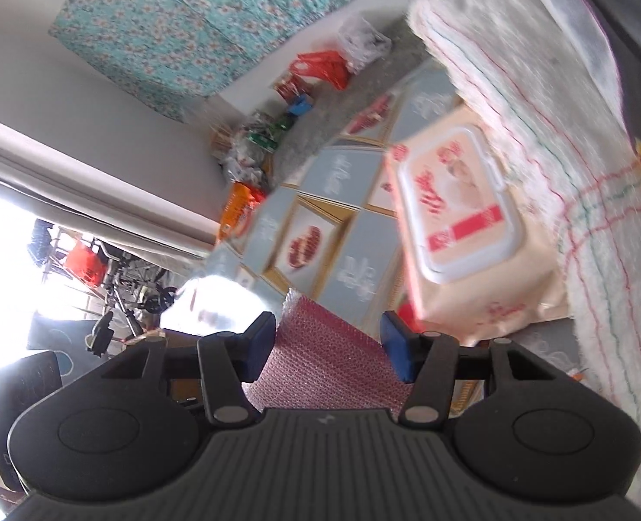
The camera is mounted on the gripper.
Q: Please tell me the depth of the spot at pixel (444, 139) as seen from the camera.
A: Approximately 22.2cm
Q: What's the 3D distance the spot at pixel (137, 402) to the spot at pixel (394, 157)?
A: Approximately 25.7cm
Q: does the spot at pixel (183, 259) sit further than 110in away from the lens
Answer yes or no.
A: No
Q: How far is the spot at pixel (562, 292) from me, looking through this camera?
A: Approximately 14.5cm
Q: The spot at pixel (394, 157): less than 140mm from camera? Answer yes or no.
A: No
